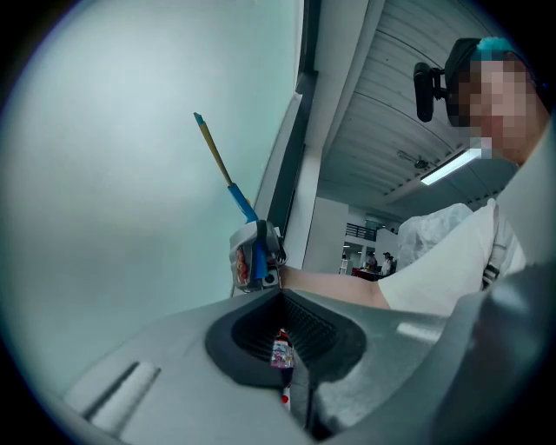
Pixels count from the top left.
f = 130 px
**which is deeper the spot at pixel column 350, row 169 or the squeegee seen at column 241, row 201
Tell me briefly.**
I think the spot at pixel column 350, row 169.

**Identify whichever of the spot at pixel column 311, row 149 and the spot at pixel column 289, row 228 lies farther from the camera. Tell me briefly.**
I'd go with the spot at pixel column 311, row 149.

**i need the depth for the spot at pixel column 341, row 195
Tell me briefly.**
Its depth is about 3.11 metres.

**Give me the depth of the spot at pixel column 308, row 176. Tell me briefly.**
1.55 metres from the camera.

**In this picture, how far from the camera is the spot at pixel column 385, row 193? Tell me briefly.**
Maybe 2.51 metres.

